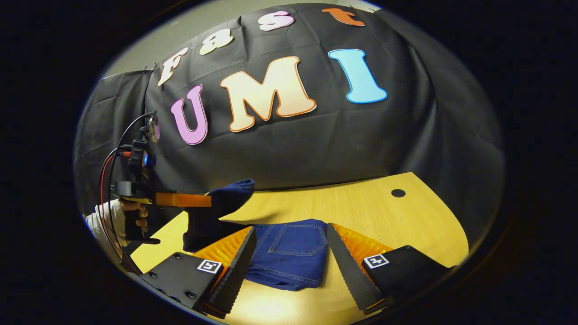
| the point at (218,158) depth from viewpoint | 0.611 meters |
| depth to the point at (227,117) | 0.525 meters |
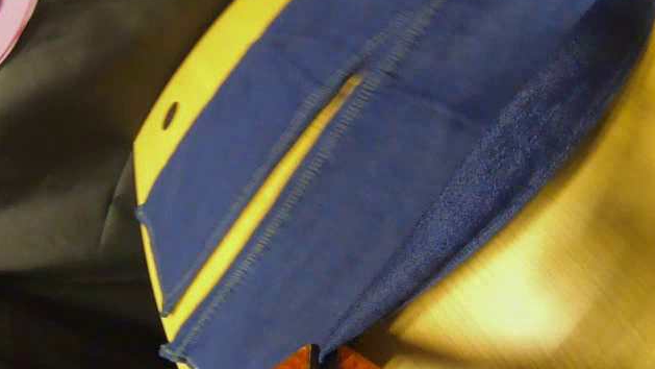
| the point at (485,358) depth from viewpoint | 0.121 meters |
| depth to the point at (453,92) | 0.173 meters |
